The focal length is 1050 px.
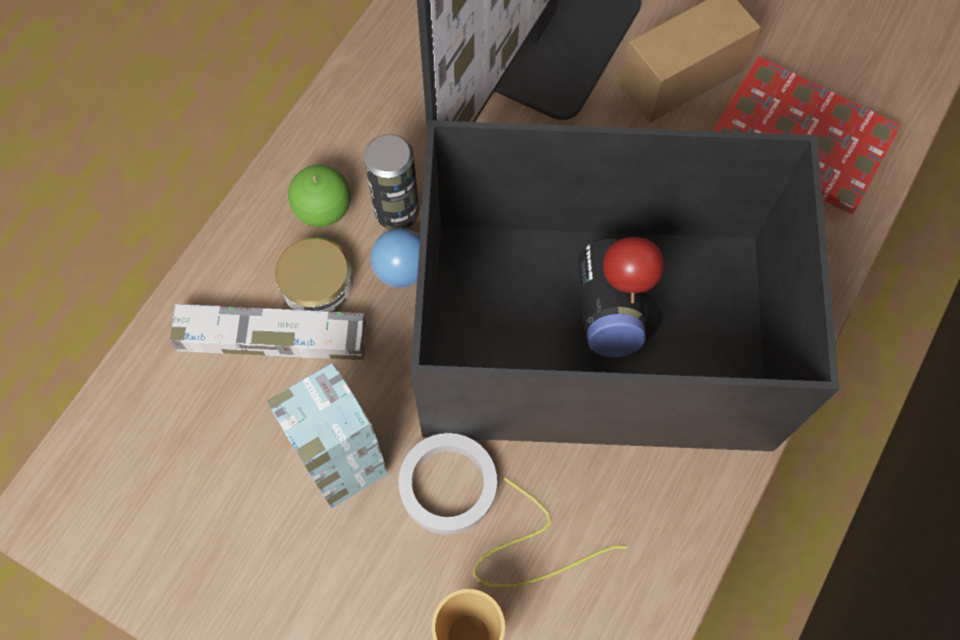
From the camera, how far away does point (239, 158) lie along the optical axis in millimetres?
2211

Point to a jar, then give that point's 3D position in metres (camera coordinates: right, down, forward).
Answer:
(608, 307), at (0.130, -0.013, 1.064)

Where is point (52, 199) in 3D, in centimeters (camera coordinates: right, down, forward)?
(-88.3, -24.9, 217.3)

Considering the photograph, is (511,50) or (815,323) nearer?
(815,323)

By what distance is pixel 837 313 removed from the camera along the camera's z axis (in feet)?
3.921

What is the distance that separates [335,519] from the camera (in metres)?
1.106

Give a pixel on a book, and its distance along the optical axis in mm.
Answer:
(821, 114), 1271 mm

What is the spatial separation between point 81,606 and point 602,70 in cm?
131.9

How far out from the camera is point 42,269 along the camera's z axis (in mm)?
2115

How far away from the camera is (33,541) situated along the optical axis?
43.15 inches

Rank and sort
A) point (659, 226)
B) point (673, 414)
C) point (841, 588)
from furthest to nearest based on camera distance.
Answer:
1. point (841, 588)
2. point (659, 226)
3. point (673, 414)

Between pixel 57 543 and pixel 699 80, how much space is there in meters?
0.890

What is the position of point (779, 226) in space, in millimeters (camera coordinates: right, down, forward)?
(320, -100, 1124)

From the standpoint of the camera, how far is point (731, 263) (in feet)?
3.983

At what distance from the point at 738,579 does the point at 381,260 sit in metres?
1.081

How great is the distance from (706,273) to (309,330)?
1.493ft

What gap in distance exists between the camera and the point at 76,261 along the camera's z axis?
212.2cm

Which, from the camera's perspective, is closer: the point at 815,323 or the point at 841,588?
the point at 815,323

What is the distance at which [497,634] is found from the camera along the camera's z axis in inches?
38.86
